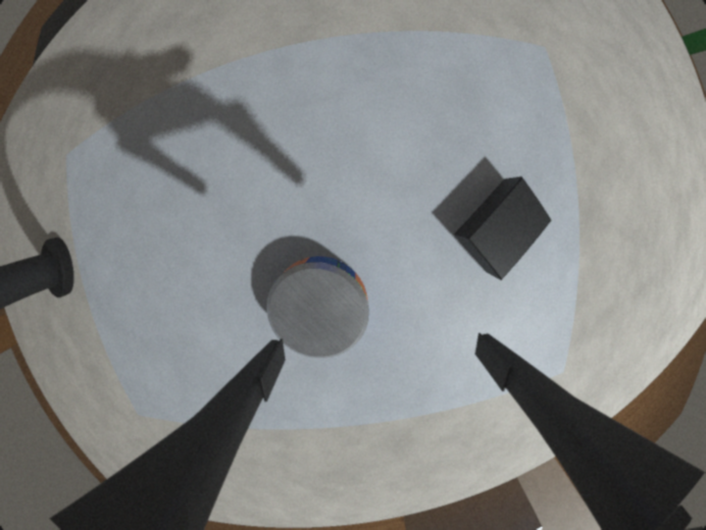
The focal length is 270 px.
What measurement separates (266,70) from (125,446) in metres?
0.673

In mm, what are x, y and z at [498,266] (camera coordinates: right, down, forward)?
(122, 1, 206)

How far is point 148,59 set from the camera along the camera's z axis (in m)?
0.190

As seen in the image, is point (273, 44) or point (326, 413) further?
point (326, 413)

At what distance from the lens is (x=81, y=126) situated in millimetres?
202

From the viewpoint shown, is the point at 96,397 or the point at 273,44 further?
the point at 96,397

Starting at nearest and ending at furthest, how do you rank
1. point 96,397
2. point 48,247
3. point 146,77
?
point 146,77 < point 48,247 < point 96,397

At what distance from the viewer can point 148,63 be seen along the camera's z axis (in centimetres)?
19.1

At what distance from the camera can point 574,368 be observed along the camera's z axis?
0.892 feet

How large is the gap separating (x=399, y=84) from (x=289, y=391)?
12.80 inches

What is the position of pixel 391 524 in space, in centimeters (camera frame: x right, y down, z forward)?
(32.1, 214.9, 151.6)

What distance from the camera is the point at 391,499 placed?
0.323 meters

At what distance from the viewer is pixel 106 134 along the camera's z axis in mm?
207

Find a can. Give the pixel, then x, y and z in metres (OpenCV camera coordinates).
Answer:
(319, 307), at (-0.027, 0.034, 0.212)

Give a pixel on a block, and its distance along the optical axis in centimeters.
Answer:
(504, 227), 19.9 centimeters

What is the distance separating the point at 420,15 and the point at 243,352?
0.396 metres

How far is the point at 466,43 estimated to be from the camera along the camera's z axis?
0.192 meters

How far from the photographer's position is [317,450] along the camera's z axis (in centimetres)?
29.4

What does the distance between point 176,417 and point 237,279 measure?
251 millimetres
